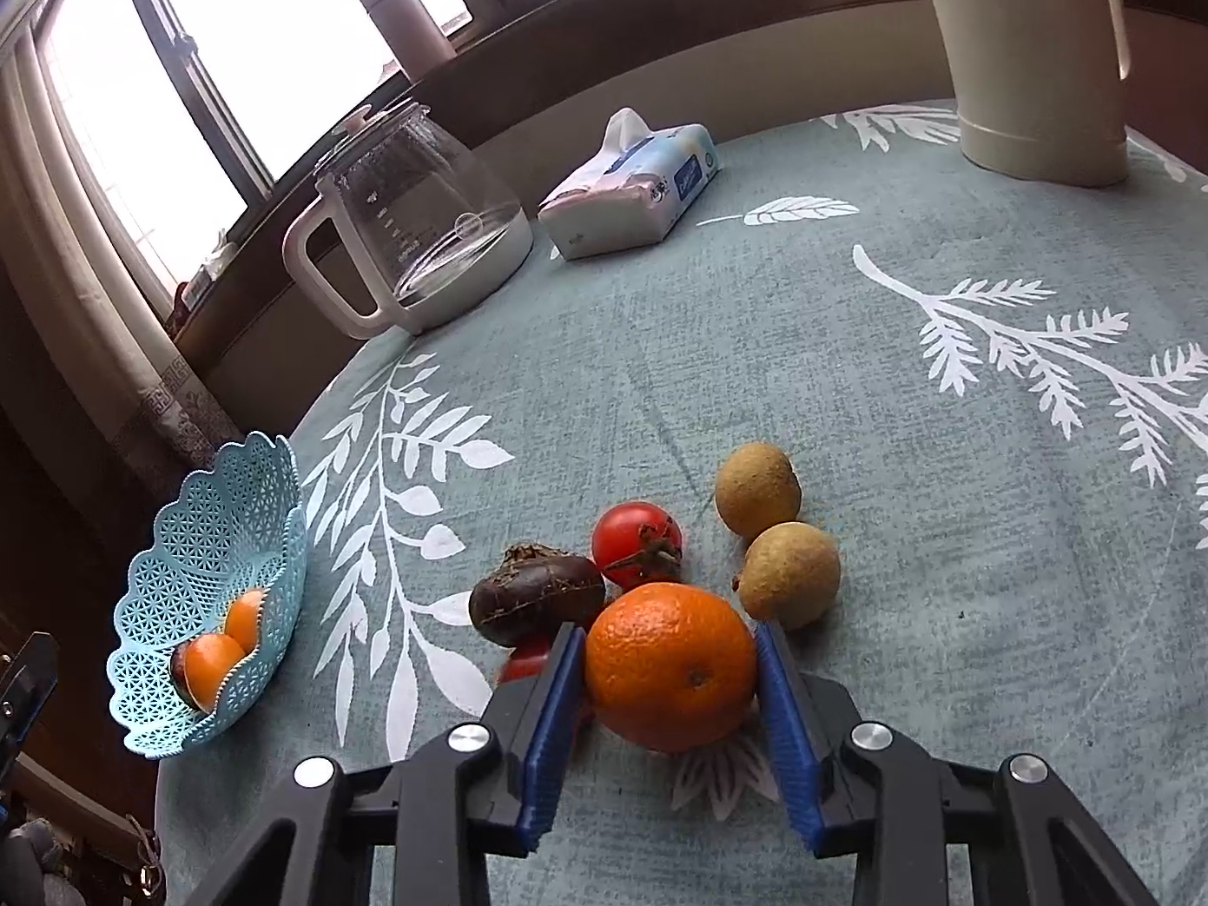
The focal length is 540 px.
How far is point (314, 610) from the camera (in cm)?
23.9
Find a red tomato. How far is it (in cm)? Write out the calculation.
Position in the image: (637, 539)
Opposite edges: (591, 554), (681, 536)
Apparent size = √((681 − 591)² + (554 − 536)²) = 92 px
Actual size ≈ 2.8 cm
Depth = focal length × actual size / apparent size = 540 × 2.8 / 92 = 16.4 cm
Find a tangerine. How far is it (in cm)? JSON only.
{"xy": [671, 665], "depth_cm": 10.4}
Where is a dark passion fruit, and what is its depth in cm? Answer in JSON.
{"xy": [537, 598], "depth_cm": 13.9}
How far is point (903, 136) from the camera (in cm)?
31.3
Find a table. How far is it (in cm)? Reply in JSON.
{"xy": [980, 535], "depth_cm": 13.0}
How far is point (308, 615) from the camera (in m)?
0.24
